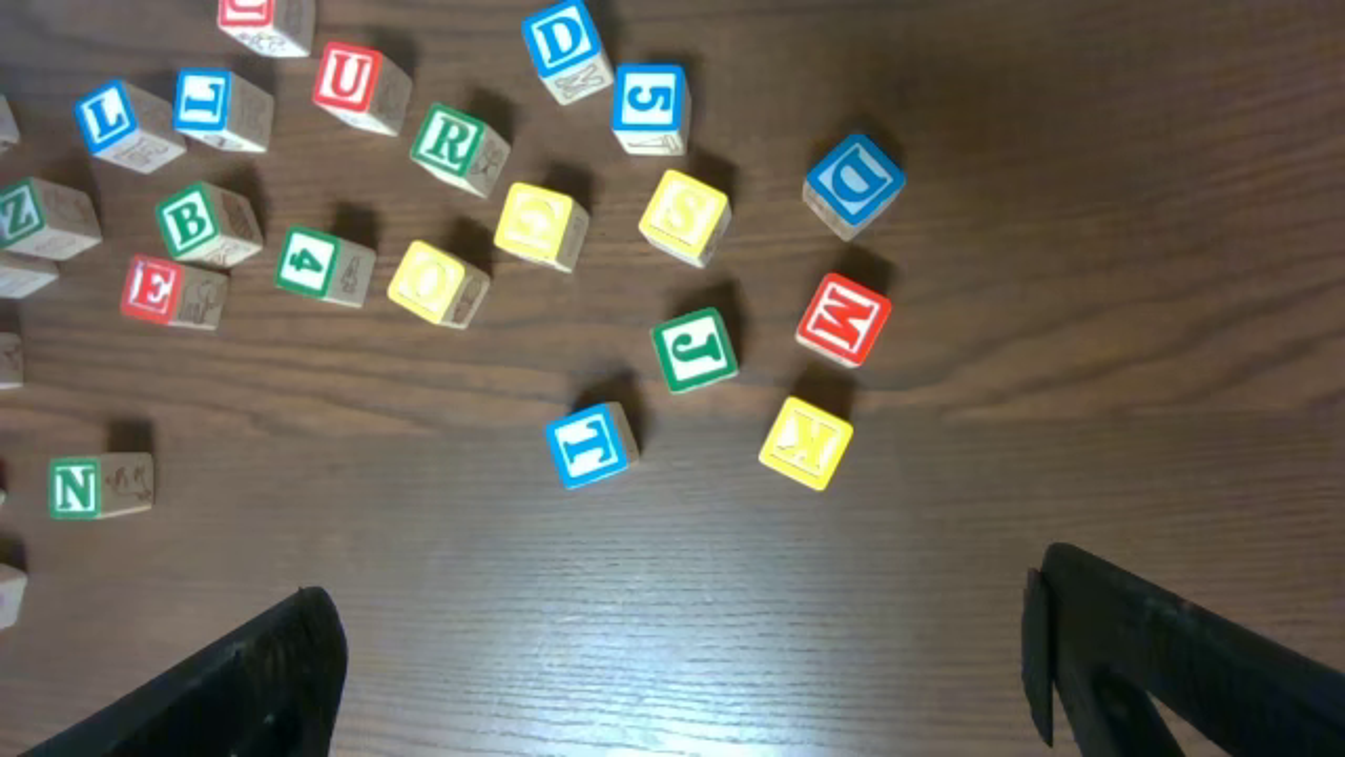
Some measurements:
(1) Teleop here, how wide is the yellow block at (810, 434) so I can set the jaws?
Solution: Approx. 3.1 centimeters.
